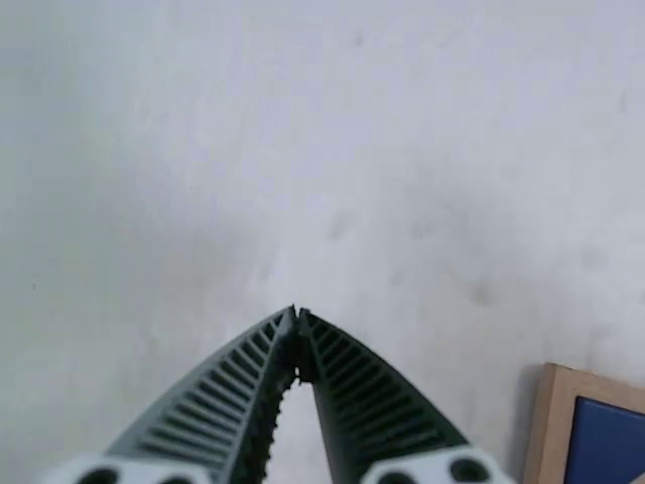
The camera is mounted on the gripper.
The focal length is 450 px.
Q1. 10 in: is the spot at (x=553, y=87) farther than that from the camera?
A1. no

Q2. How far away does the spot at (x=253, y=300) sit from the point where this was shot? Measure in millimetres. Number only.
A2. 169

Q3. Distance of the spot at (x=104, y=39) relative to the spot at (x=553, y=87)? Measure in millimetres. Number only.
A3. 187

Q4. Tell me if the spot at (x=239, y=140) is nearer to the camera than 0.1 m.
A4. no

